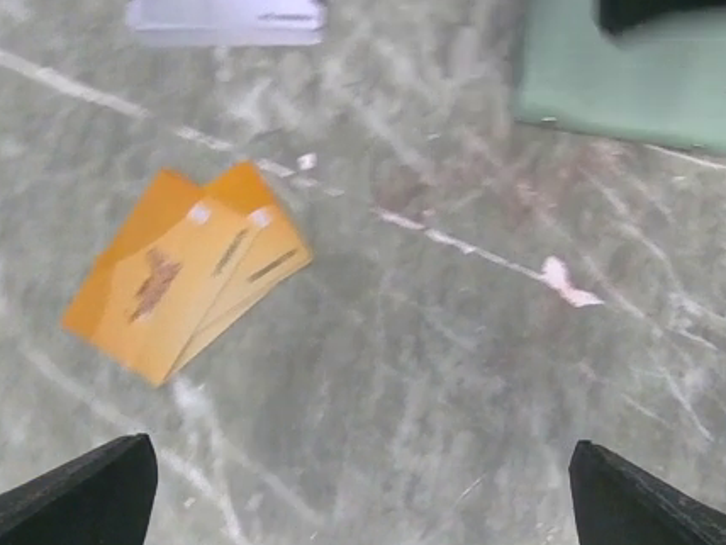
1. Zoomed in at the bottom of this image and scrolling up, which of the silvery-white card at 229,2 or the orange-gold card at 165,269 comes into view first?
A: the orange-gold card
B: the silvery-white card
A
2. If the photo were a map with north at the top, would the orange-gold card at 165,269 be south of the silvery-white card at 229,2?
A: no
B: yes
B
